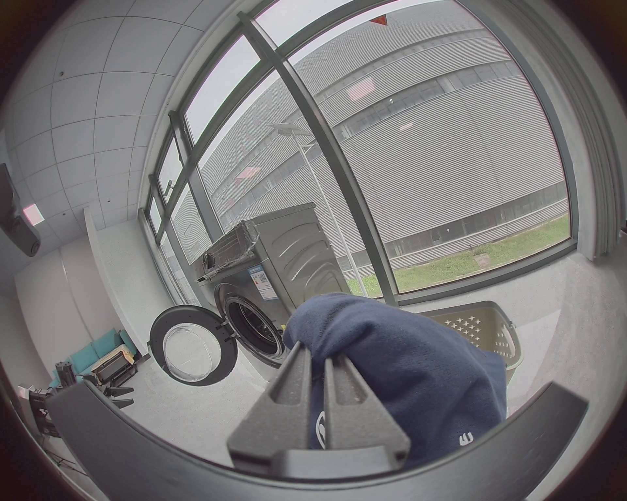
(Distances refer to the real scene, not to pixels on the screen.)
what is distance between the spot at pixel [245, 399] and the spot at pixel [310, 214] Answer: approx. 111 cm
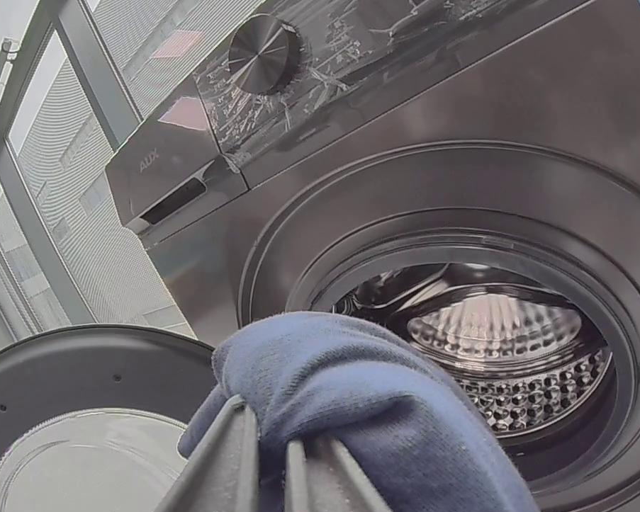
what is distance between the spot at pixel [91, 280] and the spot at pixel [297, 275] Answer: approx. 229 cm
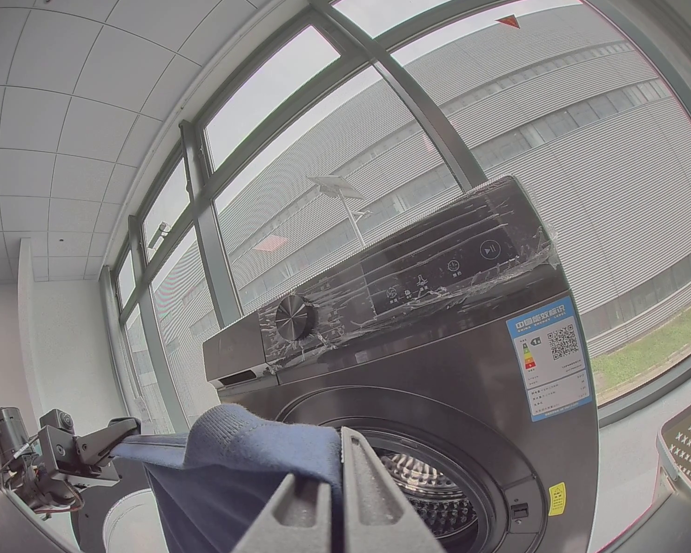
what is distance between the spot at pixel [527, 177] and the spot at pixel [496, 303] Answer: approx. 89 cm
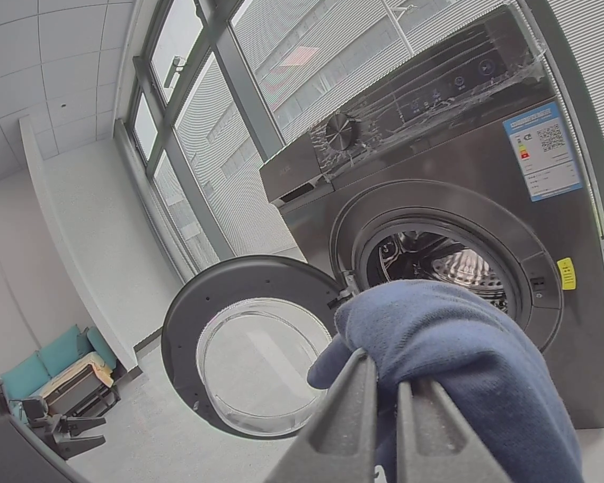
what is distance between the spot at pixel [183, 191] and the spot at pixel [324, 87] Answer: approx. 213 cm
